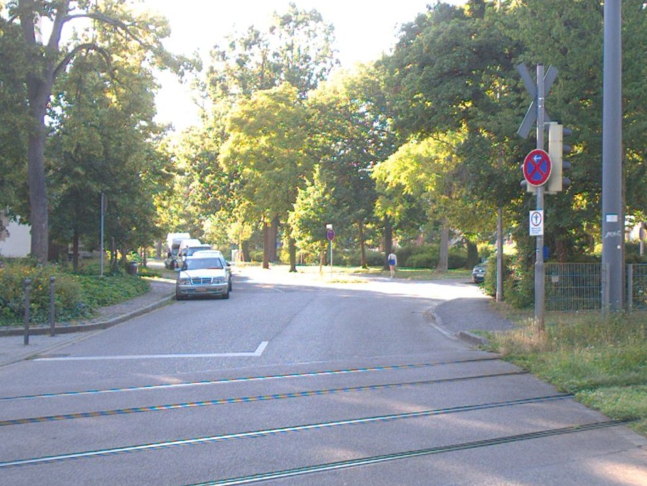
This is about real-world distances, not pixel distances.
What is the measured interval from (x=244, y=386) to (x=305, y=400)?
1.32m

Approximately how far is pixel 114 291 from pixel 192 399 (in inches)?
750

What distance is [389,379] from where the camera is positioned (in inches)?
487

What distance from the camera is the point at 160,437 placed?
27.8ft

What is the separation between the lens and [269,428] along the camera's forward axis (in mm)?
8883

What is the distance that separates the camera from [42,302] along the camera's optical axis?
834 inches

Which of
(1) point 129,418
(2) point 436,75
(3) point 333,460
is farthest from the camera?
(2) point 436,75

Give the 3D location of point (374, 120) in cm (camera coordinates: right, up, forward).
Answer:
(359, 826, 7435)

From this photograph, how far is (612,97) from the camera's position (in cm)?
1907

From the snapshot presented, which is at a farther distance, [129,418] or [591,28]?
[591,28]

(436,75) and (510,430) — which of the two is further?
(436,75)

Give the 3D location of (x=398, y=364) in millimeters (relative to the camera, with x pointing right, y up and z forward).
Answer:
(1004, -1555, 14058)

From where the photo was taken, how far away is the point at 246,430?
349 inches

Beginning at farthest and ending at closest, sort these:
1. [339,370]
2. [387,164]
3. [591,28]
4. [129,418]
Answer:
[387,164] > [591,28] > [339,370] > [129,418]

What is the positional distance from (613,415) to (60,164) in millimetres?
29734

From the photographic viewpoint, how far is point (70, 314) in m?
21.6

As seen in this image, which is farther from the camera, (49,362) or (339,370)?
(49,362)

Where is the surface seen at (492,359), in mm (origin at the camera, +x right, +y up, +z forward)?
(2346, -1540, 14508)

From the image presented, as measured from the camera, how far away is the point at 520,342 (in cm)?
1667

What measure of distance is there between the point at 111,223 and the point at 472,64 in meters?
17.6

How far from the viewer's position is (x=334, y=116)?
75.5m

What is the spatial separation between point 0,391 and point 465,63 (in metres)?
15.2

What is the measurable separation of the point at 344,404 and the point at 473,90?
1776 cm
